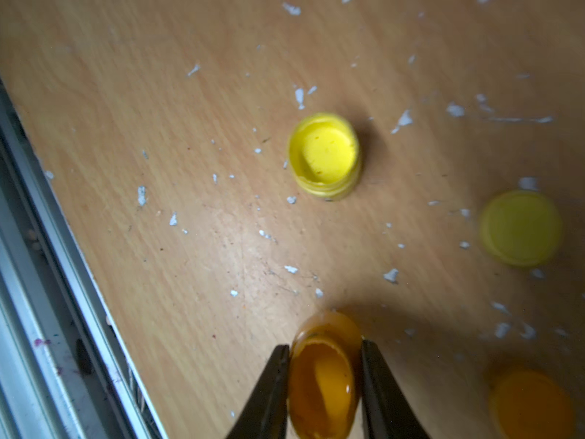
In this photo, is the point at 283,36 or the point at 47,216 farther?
the point at 47,216

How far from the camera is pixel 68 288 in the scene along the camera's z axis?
194 mm

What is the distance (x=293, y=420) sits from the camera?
0.080 m

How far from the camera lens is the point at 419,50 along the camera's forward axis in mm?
124

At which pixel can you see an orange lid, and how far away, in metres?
[530, 402], 0.100 metres

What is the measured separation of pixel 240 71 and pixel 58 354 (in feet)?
0.656

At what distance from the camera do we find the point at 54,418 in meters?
0.166

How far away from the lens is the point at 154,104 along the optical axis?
6.29 inches

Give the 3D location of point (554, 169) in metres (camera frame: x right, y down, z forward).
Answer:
(0.129, -0.023, 0.107)

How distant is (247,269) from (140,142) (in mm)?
100

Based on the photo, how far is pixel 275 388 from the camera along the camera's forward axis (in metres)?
0.076

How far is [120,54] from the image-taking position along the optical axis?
0.167m

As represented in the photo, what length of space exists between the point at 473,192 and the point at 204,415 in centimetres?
18.5

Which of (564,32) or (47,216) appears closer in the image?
(564,32)

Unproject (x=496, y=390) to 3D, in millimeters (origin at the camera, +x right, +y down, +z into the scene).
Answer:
(96, 75, 107)

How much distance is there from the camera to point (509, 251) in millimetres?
103

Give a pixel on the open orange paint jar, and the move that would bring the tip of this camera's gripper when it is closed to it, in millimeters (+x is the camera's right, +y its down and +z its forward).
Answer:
[320, 387], offset (-1, 2, -14)

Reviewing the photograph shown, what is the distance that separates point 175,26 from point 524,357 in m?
0.257

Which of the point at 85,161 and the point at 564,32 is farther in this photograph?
the point at 85,161
